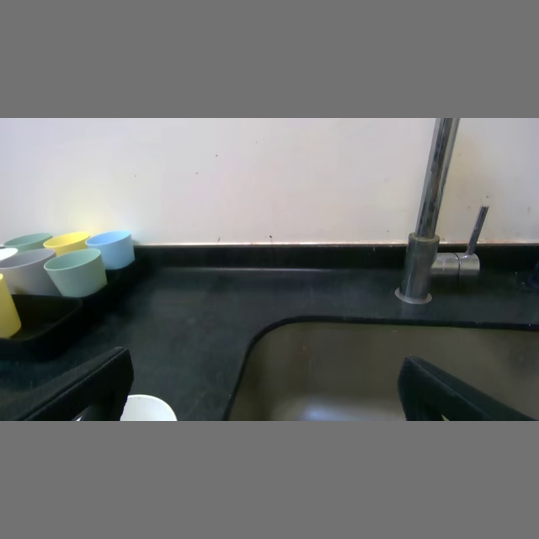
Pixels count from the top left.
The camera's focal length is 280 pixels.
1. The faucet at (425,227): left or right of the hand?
right
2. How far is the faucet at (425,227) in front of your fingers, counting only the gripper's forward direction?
0.263 metres
